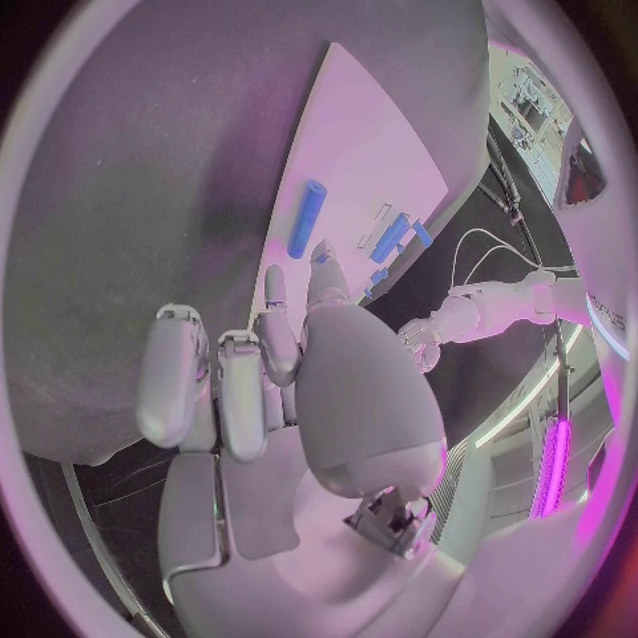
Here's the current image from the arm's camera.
Could you tell me how far apart the blue peg at (307, 219) and the spot at (298, 215) really are (inches)? roughly 0.3 inches
Quick one: the blue peg at (307, 219) or the spot at (444, 367), which is farther out from the camera? the spot at (444, 367)
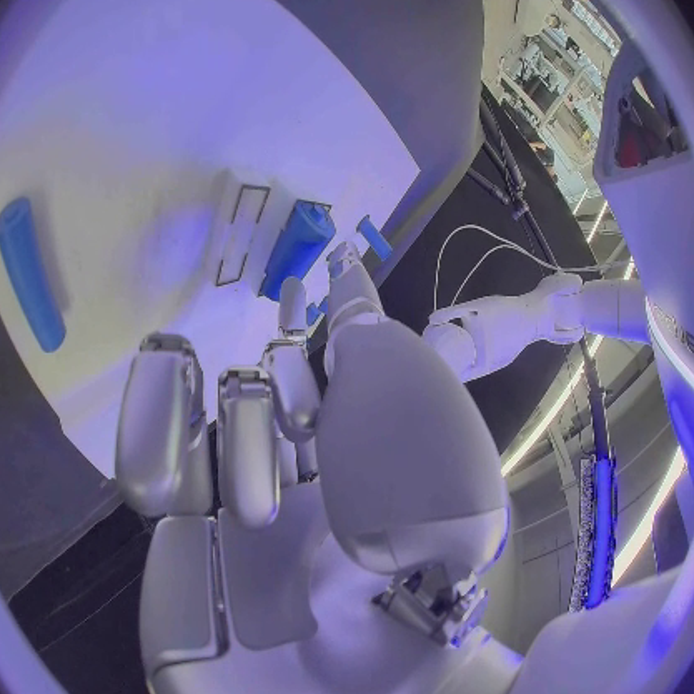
Could you tell me how far apart the spot at (480, 178) and the spot at (222, 262) really are (inches)? roughly 29.8 inches
Quick one: the spot at (480, 178) or the spot at (446, 300), which is farther out from the camera? the spot at (446, 300)
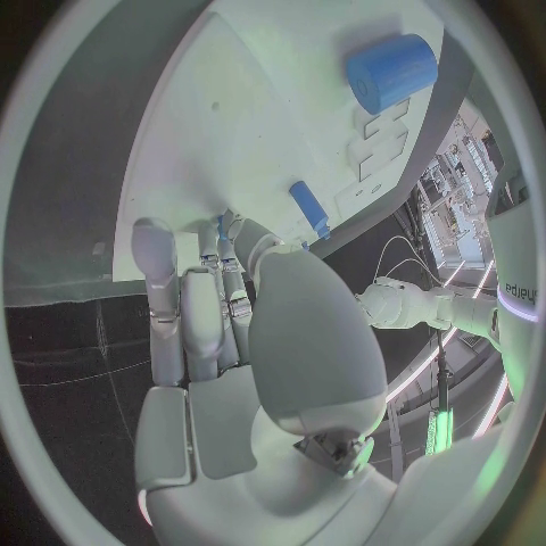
Could you tell me how far apart the board at (262, 125) and the spot at (303, 182) really are (inches)? roughly 2.6 inches
Quick one: the spot at (298, 142) or the spot at (303, 182), which is farther out from the camera? the spot at (303, 182)
